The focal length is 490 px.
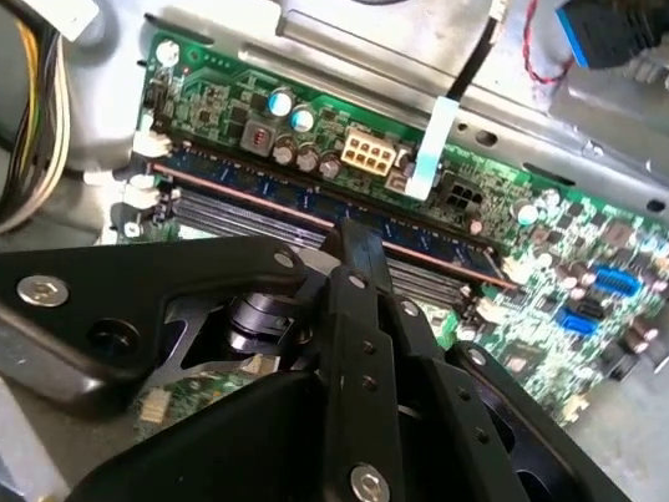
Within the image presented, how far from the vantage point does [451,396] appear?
0.087 meters

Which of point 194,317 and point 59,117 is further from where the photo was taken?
point 59,117

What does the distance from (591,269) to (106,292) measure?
20.5 cm

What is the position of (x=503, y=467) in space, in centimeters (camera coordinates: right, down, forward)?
(2.6, 3.4, 7.5)

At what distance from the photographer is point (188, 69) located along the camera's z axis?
0.179 meters

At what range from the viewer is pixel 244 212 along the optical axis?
0.196 meters

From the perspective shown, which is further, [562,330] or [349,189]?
[562,330]

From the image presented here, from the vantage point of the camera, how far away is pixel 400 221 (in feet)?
0.640

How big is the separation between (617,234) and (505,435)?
0.144 metres

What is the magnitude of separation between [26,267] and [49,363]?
0.017 meters

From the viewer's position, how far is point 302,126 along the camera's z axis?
0.180 m

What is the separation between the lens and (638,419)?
0.227 metres

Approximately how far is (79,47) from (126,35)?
0.063ft

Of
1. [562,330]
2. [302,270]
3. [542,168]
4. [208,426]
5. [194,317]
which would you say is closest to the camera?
[208,426]

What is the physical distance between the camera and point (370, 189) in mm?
200

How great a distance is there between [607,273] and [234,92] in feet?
0.570

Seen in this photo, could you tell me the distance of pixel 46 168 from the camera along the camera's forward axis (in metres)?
0.193

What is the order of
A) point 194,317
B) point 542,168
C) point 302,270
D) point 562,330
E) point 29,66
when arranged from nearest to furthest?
point 194,317
point 302,270
point 29,66
point 542,168
point 562,330

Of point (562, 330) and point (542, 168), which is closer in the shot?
point (542, 168)

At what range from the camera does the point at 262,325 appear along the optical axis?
10.8 cm

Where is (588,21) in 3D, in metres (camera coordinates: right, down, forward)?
(0.075, -0.068, 0.147)

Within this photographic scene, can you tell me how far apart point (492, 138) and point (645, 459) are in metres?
0.158

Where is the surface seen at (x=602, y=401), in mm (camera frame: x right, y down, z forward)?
(137, 77, 248)
